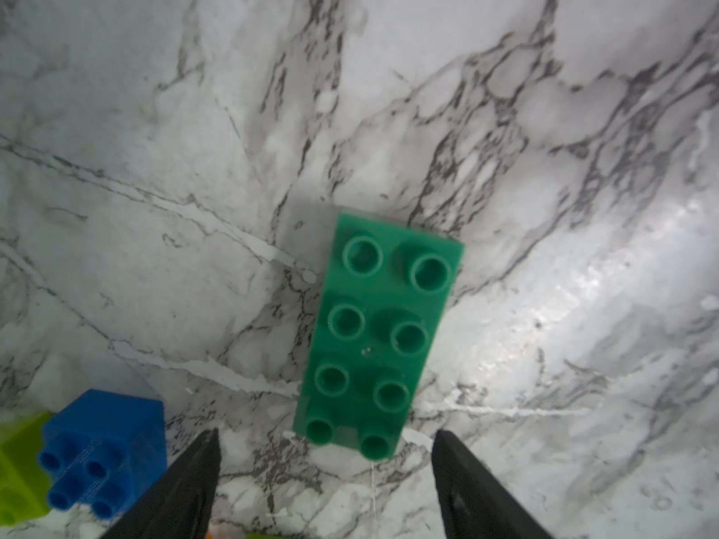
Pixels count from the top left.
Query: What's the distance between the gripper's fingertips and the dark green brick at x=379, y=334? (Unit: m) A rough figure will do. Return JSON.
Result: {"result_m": 0.04}
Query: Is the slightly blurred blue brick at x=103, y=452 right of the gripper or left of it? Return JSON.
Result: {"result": "left"}
